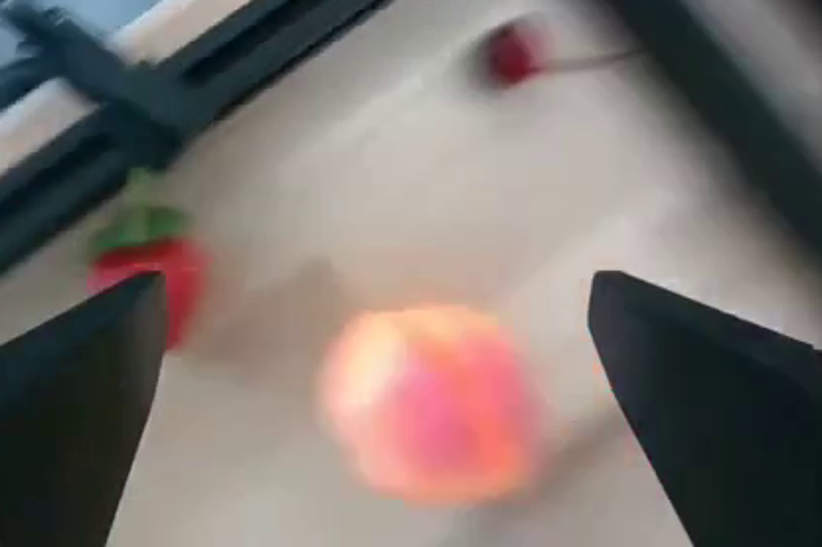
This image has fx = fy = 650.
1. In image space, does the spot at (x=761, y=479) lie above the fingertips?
no
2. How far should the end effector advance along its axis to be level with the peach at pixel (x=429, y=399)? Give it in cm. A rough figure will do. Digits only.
3
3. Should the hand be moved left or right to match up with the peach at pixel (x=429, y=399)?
right
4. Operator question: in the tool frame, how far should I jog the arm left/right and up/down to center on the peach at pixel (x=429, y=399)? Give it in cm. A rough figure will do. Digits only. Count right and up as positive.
[1, -4]
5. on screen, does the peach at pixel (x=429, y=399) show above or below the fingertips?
below
